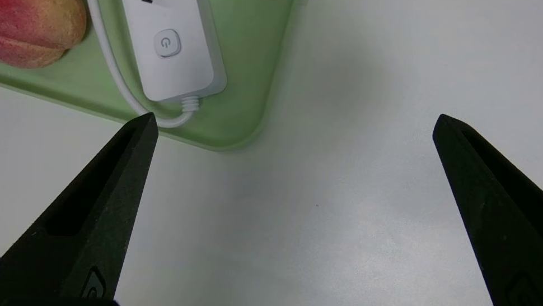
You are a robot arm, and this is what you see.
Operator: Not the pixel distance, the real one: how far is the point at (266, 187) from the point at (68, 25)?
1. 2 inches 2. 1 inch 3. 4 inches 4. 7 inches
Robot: 4
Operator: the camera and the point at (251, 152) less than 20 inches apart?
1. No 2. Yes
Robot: 2
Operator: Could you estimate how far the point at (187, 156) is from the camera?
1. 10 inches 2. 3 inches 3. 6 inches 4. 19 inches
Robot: 1
